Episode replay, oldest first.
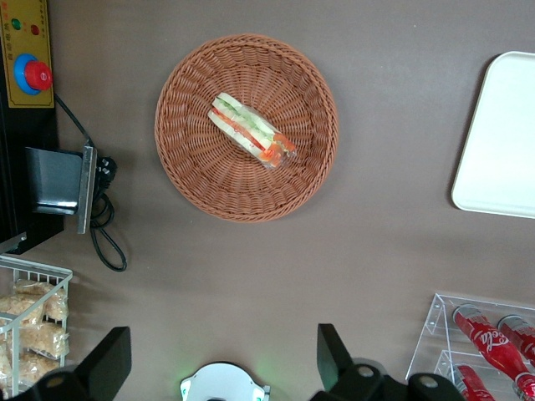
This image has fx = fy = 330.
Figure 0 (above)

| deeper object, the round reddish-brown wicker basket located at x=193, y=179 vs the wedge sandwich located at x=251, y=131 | The round reddish-brown wicker basket. |
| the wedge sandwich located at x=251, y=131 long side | 6 inches. |
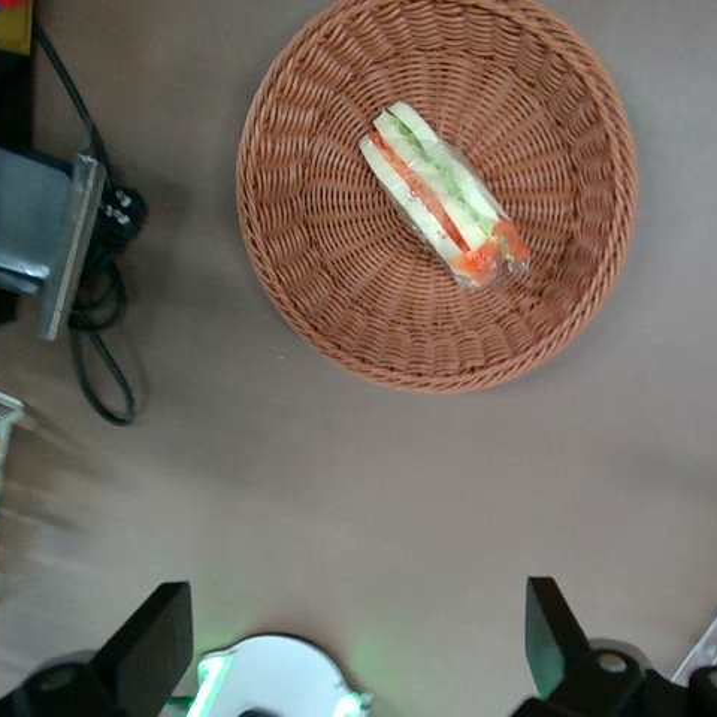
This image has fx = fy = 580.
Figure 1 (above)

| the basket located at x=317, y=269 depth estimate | 19 inches. |
